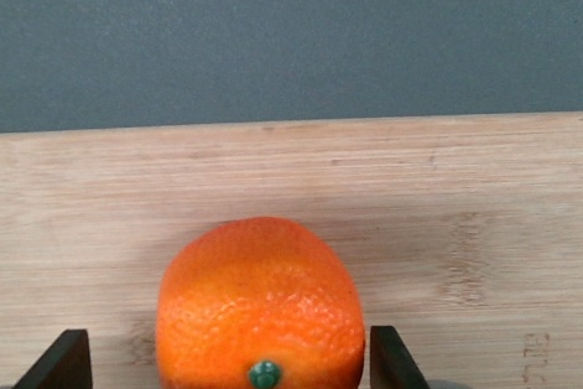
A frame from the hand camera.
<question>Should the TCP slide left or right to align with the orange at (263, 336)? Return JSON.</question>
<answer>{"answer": "right"}</answer>
